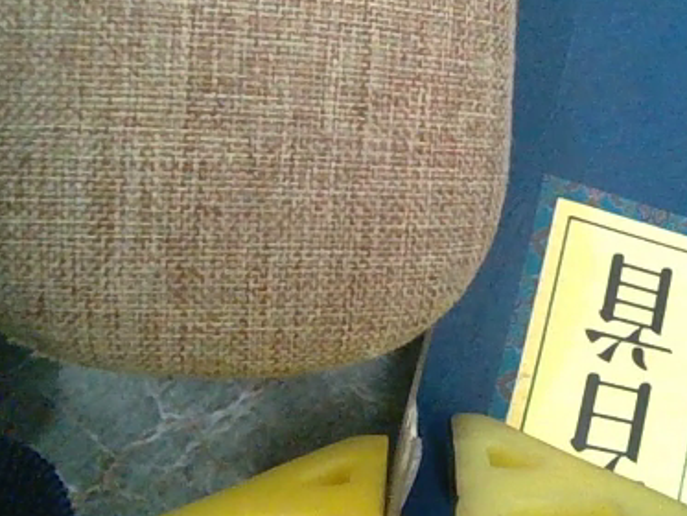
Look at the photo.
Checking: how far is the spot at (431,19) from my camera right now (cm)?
6.7 centimeters

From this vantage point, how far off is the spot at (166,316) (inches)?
2.7 inches

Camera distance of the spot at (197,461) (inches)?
3.8 inches

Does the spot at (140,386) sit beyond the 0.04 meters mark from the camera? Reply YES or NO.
YES

